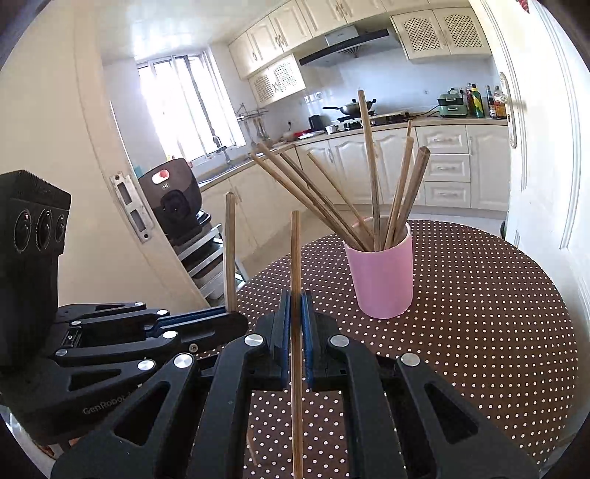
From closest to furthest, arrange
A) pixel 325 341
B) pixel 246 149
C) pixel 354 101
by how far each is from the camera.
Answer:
pixel 325 341, pixel 354 101, pixel 246 149

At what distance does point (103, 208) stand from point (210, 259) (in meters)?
0.661

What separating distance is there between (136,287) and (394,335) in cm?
42.9

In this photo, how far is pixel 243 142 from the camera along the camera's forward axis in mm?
2360

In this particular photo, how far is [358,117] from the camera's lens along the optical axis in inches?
71.98

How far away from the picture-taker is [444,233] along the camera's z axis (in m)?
0.362

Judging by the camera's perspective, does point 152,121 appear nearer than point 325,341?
No

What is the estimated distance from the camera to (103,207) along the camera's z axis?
0.294 m

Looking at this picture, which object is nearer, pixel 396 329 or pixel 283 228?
pixel 396 329

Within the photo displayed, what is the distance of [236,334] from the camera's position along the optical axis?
0.121 m

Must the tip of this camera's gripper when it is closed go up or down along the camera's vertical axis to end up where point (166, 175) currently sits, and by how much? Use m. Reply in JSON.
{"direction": "up", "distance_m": 0.295}

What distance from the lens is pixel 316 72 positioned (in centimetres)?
198.9

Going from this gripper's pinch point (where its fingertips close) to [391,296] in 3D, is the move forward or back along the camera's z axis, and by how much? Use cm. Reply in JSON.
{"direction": "forward", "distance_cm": 11.7}

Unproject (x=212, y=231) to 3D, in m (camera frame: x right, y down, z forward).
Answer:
(-0.349, -0.044, 0.944)

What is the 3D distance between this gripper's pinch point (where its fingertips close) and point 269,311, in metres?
0.237

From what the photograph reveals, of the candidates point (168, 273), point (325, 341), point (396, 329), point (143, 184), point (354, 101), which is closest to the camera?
point (325, 341)

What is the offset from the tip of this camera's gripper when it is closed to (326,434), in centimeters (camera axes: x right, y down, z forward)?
(3.0, 15.1, 3.2)

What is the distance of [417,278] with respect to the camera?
11.88 inches

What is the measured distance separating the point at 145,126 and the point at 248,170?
1116 mm

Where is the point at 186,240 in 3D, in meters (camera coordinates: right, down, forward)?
(-0.449, -0.005, 0.886)

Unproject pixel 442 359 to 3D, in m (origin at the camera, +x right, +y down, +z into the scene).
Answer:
(0.160, 0.127, 0.185)

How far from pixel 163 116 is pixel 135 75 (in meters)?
0.584

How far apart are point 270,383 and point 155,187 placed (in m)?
0.886

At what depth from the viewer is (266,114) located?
99.11 inches

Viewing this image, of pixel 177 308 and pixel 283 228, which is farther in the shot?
pixel 283 228

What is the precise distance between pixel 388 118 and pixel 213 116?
1.796m

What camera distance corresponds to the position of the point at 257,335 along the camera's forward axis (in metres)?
0.081
